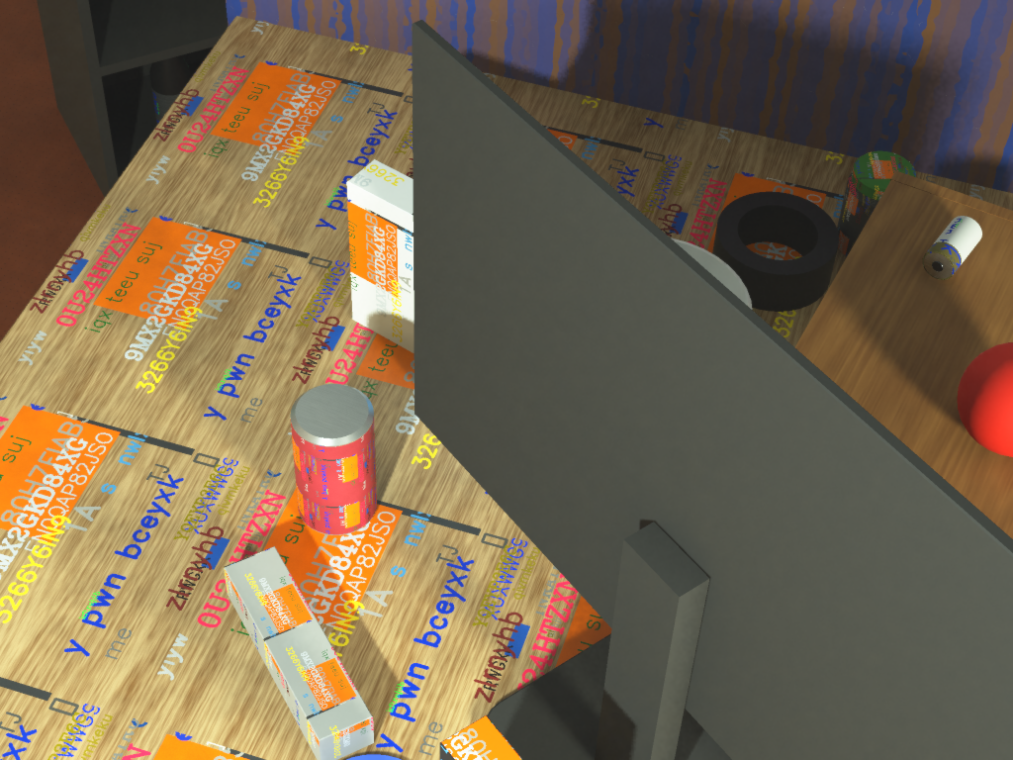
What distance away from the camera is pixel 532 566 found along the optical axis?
1474 mm

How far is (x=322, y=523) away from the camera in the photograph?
1.475 m

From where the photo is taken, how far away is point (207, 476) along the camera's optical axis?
1.527 meters

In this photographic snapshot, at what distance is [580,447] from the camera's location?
1.199 meters

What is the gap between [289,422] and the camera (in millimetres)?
1571

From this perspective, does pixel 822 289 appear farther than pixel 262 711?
Yes

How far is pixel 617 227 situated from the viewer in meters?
1.037

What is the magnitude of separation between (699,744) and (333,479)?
0.353m

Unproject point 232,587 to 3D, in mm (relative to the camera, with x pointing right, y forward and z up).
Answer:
(-215, 1411, -163)

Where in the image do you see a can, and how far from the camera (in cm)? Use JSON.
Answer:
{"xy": [334, 458], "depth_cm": 141.2}

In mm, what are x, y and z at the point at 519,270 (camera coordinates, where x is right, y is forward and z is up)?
(9, 1161, 71)

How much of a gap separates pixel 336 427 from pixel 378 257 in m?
0.220

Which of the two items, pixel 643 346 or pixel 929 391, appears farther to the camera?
pixel 929 391

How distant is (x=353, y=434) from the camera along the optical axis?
140.5 cm

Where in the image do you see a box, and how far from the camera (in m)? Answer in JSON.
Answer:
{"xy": [299, 656], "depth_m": 1.362}

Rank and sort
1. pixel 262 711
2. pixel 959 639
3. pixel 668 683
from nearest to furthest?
pixel 959 639, pixel 668 683, pixel 262 711

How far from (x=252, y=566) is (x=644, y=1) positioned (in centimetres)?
72.4

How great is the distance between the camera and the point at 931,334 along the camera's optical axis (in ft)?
4.331

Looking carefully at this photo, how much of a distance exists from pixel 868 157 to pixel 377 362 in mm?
500
